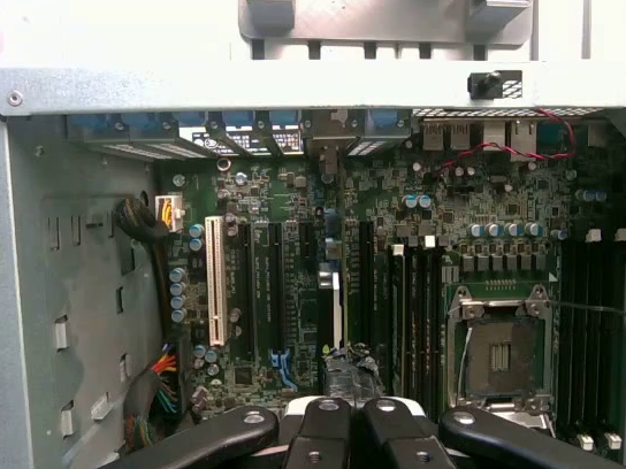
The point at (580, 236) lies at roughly 309 millimeters from the camera.
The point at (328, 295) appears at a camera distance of 249 millimeters.
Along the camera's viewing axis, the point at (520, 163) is 311 millimeters out.
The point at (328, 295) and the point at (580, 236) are 191 millimeters apart.
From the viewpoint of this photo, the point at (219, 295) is 308 millimeters away.
